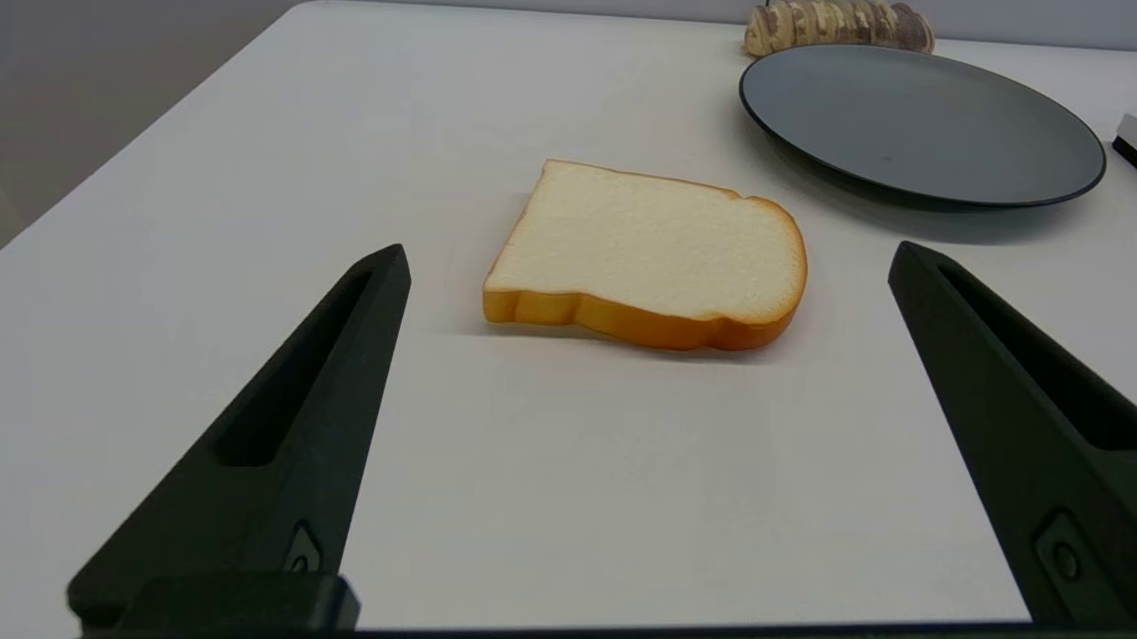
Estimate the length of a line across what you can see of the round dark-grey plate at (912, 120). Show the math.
Physical span ≈ 22.4 cm
Edge pixels: (740, 81), (1104, 167)
Apparent span = √((1104 - 740)² + (167 - 81)²) = 374 px
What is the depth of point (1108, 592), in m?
0.07
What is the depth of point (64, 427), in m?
0.23
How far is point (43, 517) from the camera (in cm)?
20.5
